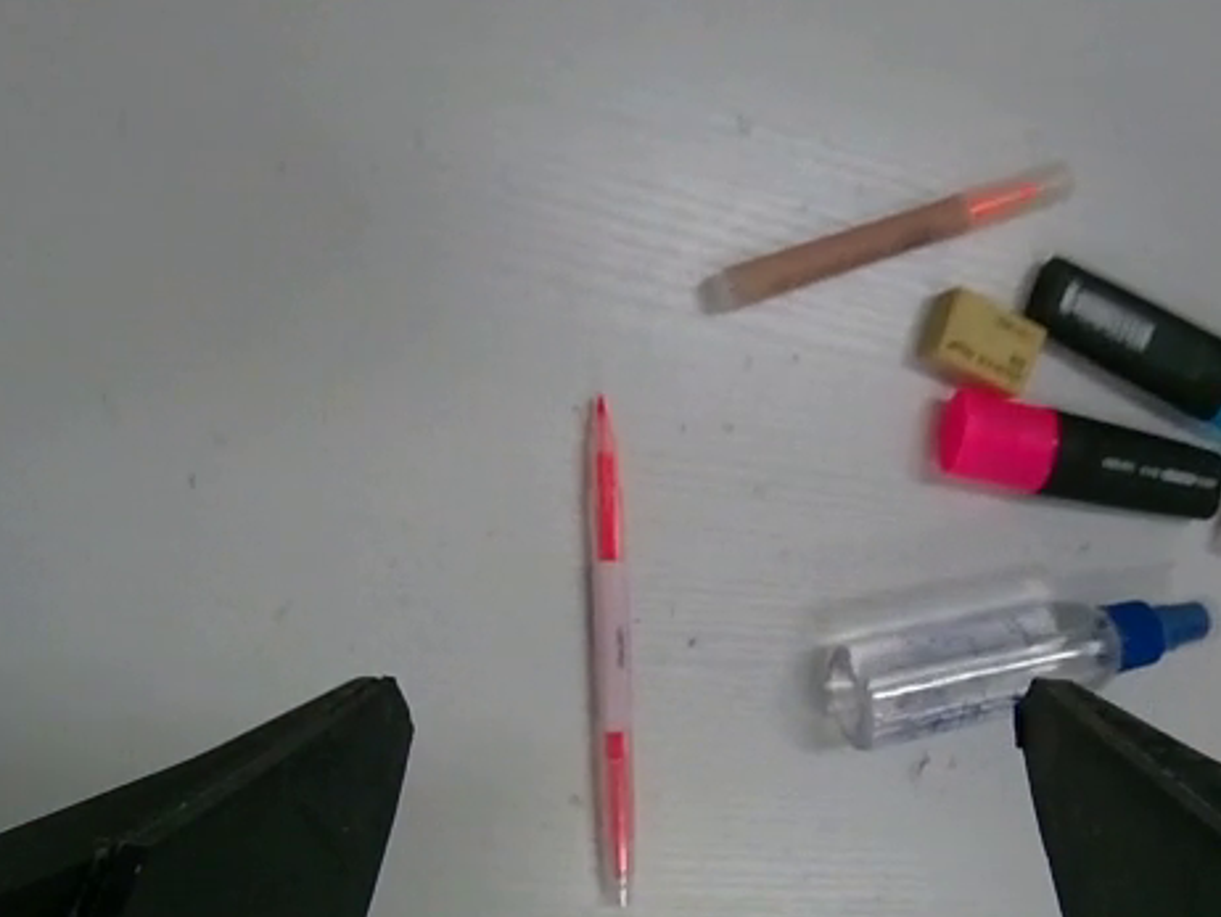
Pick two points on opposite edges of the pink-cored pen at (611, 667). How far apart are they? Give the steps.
Real size: about 14.5 cm
Edge pixels: (606, 402), (616, 902)
Apparent size = sqrt((616 - 606)^2 + (902 - 402)^2) = 500 px
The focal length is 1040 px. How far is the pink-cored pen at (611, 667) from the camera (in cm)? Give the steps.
Distance = focal length * real size / apparent size = 1040 * 14.5 / 500 = 30.2 cm
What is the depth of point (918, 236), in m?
0.303
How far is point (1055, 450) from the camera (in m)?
0.314
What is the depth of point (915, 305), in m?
0.312
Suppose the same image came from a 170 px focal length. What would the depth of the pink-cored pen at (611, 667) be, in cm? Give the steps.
Distance = focal length * real size / apparent size = 170 * 14.5 / 500 = 4.9 cm
